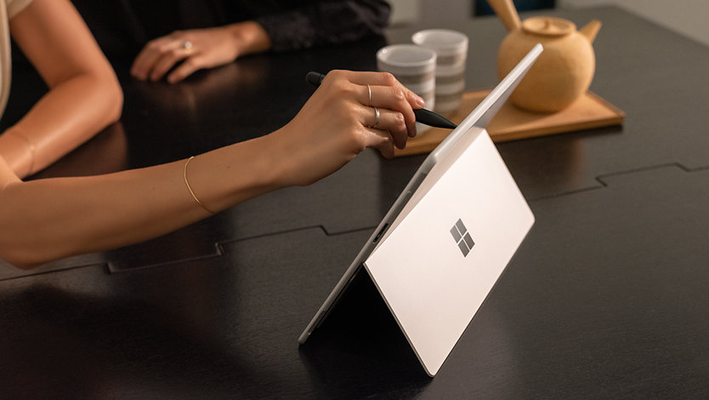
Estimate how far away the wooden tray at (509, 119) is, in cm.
122.9
